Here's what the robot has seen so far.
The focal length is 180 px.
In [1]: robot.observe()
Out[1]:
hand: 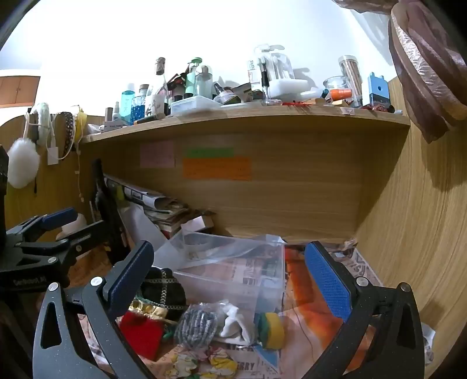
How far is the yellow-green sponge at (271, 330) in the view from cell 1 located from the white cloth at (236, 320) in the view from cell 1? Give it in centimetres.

5.2 cm

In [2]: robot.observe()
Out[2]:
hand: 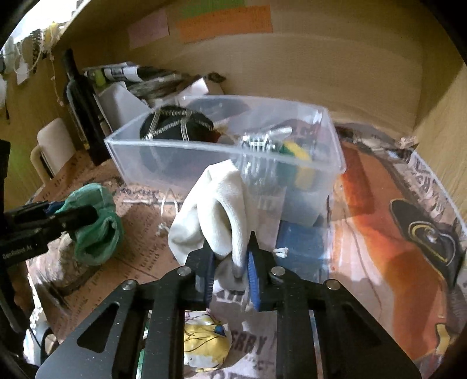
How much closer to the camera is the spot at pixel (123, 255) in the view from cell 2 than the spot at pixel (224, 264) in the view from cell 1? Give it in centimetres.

27.8 cm

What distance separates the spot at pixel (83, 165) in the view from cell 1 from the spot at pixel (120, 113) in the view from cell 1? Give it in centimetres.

19.3 cm

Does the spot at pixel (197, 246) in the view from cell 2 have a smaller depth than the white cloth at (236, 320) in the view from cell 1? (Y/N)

Y

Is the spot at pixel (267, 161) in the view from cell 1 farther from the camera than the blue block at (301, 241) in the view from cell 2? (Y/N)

Y

